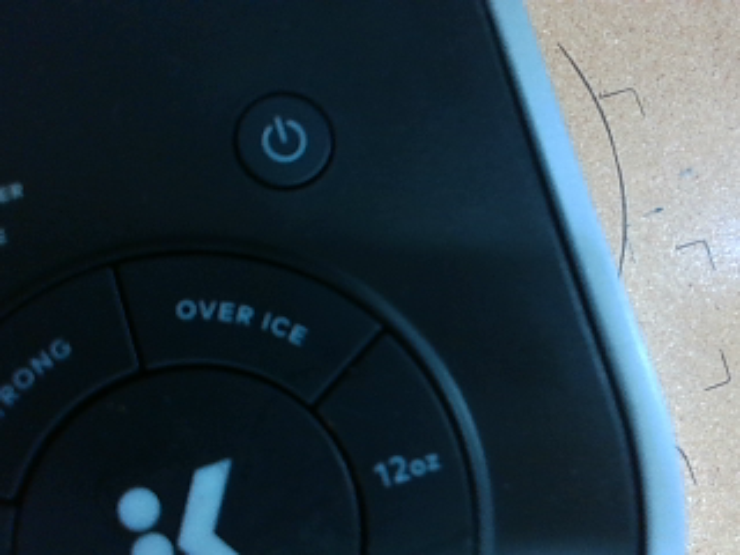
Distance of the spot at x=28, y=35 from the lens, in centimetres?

Approximately 8.7 centimetres.

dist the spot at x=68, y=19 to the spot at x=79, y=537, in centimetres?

Approximately 6.1 centimetres.

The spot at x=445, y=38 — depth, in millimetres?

Approximately 93 millimetres.

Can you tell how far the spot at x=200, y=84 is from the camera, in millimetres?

Approximately 88 millimetres.

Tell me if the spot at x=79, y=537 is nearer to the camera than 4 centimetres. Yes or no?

No.

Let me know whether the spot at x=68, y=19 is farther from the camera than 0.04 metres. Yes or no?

Yes.

